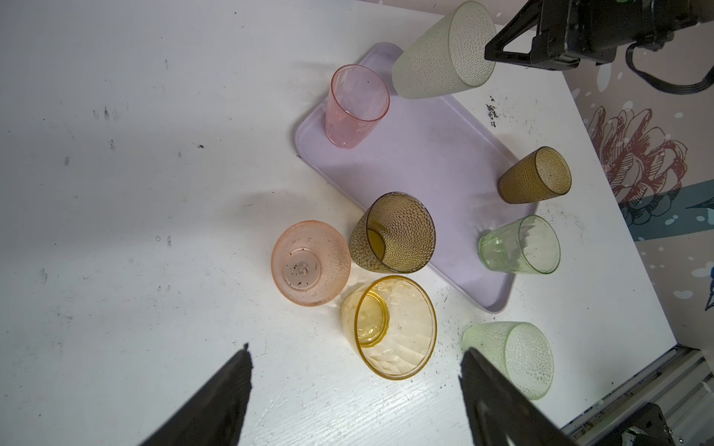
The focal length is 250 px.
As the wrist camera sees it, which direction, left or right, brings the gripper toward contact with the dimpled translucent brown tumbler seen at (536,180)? right
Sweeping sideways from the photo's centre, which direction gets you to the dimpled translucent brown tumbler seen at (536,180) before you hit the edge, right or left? right
